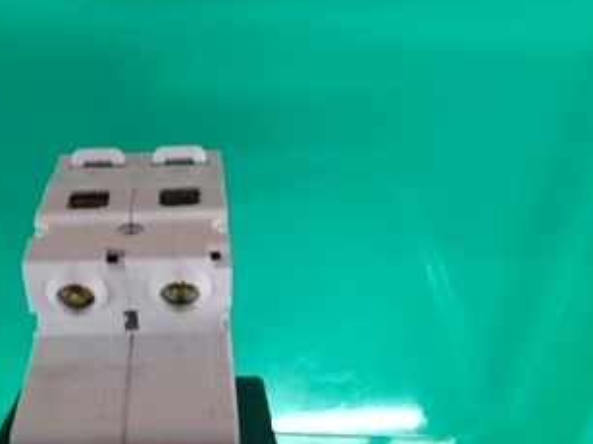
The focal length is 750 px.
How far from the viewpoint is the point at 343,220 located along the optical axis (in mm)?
283

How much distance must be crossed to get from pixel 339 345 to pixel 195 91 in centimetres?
12.8

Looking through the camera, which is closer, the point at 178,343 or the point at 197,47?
the point at 178,343

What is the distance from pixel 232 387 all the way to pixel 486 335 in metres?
0.213

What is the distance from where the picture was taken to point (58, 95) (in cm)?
24.3

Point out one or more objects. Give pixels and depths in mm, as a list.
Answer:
- breaker (128, 314): 130 mm

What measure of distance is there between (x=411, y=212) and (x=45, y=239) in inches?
6.94

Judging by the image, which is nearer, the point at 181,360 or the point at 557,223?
the point at 181,360

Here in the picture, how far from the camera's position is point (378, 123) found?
0.261m

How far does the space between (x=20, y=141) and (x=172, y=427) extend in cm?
16.5

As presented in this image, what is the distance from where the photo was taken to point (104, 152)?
157mm

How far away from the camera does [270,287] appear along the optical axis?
29.8 cm

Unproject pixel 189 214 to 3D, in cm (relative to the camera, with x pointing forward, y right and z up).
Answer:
(13.8, -2.0, 0.1)

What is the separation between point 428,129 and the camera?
0.866 ft

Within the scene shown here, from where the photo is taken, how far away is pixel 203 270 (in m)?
0.130

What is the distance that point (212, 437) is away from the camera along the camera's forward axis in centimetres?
11.9

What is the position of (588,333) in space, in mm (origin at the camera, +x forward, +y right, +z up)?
(305, 109, -41)

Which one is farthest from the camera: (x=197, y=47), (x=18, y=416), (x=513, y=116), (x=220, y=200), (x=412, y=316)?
(x=412, y=316)
